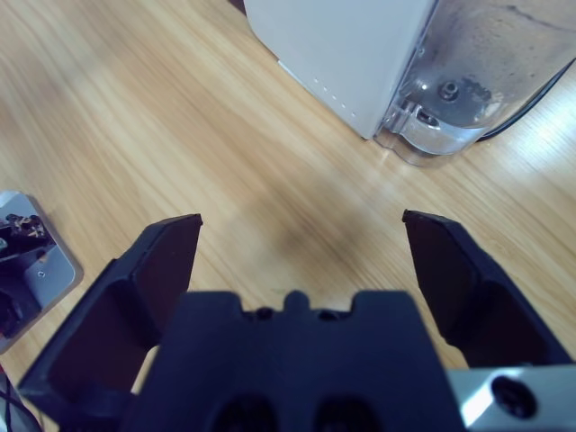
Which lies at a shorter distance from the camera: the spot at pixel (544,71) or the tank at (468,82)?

spot at pixel (544,71)

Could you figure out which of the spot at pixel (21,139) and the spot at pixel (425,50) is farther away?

spot at pixel (21,139)

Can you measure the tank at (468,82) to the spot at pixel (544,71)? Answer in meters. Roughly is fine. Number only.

0.03

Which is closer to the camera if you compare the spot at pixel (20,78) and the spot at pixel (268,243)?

spot at pixel (268,243)

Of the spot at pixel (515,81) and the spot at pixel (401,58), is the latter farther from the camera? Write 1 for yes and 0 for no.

1

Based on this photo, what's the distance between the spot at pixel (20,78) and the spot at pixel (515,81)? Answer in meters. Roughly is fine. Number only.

0.45

